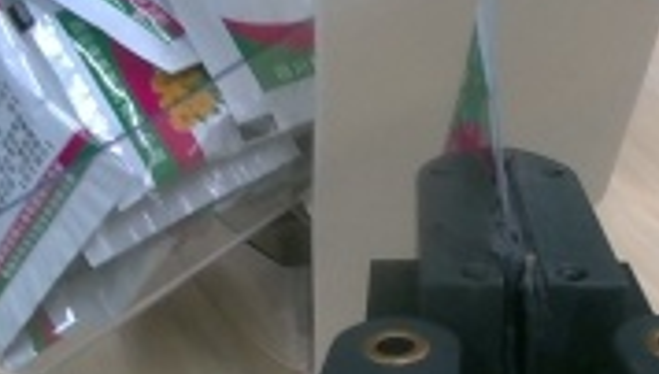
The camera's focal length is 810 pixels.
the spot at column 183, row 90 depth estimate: 20 cm
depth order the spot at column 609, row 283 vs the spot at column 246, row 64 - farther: the spot at column 246, row 64
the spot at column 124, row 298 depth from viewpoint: 22 cm
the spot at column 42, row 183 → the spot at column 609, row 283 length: 15 cm
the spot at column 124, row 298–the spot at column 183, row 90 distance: 6 cm
